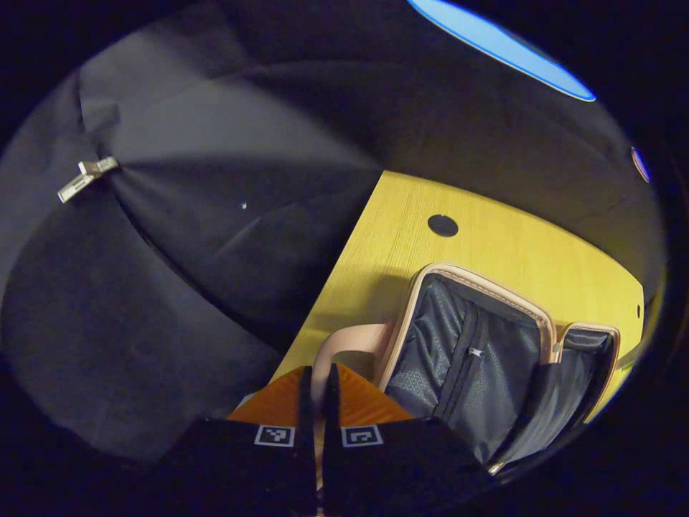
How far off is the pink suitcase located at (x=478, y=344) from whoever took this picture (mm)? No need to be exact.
207
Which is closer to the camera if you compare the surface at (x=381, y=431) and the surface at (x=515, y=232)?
surface at (x=381, y=431)
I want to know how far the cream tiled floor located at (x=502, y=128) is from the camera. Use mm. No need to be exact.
no cream tiled floor visible
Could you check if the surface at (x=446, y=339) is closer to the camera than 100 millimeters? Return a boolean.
false
